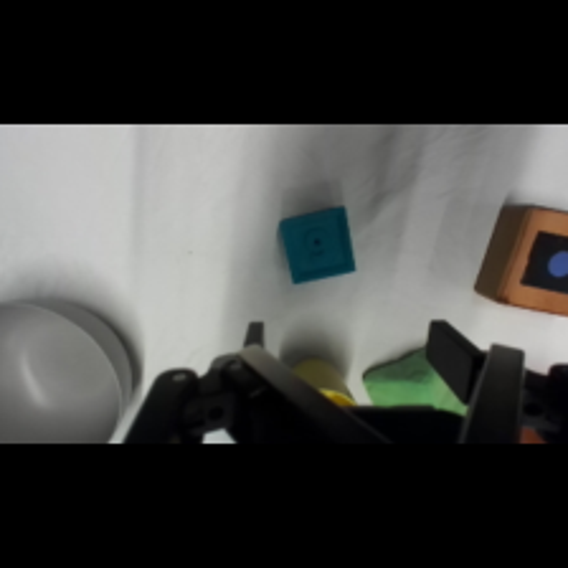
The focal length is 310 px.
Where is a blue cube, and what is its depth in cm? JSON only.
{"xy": [318, 244], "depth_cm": 26.0}
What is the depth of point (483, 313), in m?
0.320
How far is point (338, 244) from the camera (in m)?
0.261
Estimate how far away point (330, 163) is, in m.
0.291
